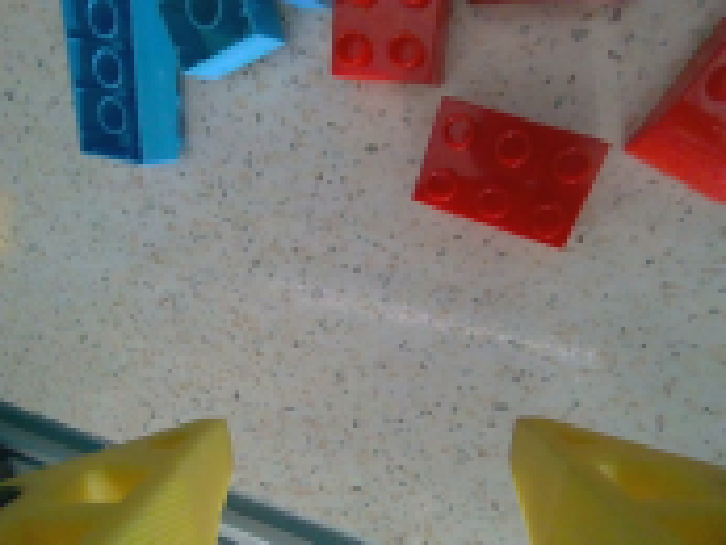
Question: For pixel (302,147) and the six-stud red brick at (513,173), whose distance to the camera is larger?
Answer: Pixel (302,147) is further away.

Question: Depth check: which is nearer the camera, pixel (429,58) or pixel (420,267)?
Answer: That's pixel (429,58).

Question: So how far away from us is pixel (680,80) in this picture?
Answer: Its depth is about 0.121 metres.

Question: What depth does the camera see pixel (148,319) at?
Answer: The depth is 0.221 metres.

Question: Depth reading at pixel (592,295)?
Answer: About 0.150 metres.

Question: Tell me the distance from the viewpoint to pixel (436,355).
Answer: Estimated at 0.176 metres.

